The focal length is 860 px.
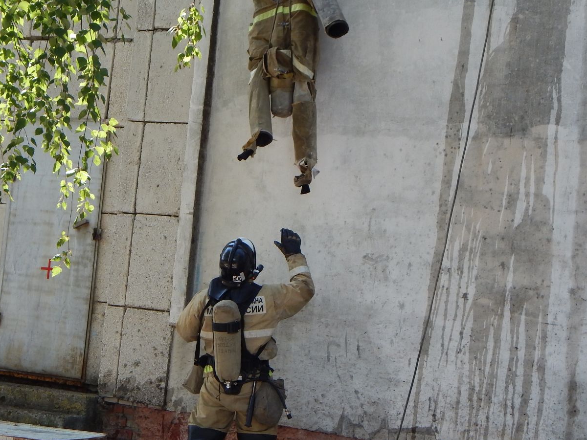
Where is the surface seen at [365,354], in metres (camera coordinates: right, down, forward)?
(0.49, 0.91, 5.83)

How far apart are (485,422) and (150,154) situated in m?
3.12

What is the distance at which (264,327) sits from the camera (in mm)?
5534

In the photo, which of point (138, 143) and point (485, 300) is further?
point (138, 143)

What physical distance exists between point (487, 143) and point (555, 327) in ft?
4.14

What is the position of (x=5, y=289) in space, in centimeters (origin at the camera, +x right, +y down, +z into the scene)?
(-247, 59, 742)

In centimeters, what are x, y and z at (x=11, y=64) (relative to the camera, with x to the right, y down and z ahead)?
(-191, -106, 583)

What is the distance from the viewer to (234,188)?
6275 millimetres

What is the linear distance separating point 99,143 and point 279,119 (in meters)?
1.35

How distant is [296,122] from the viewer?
5.90 metres

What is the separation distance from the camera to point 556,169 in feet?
17.9

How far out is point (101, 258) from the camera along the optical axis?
23.1ft

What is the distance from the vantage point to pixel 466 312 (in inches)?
221

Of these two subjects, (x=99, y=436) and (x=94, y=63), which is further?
(x=99, y=436)

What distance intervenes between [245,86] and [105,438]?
2760 millimetres

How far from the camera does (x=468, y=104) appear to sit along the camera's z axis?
5.68 m

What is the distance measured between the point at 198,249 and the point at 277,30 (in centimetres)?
170

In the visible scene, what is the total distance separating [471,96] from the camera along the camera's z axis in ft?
18.6

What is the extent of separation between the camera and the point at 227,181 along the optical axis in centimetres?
630

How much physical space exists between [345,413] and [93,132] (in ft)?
8.19

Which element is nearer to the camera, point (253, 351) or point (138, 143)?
point (253, 351)
